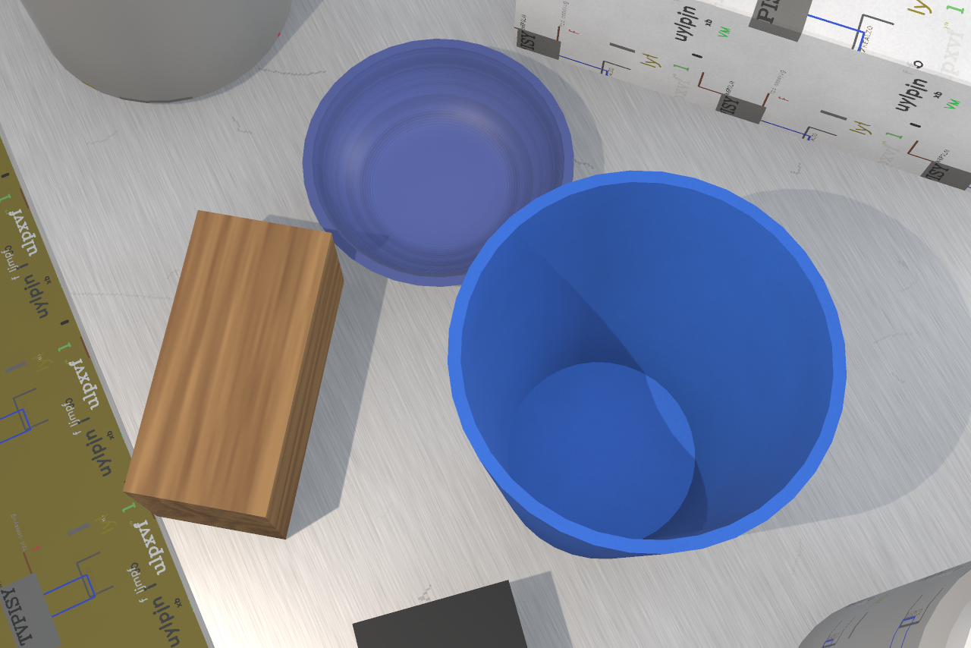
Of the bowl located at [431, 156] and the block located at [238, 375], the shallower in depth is the block.
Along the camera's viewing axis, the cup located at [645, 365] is 396 mm out.
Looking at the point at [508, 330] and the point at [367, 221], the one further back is the point at [367, 221].
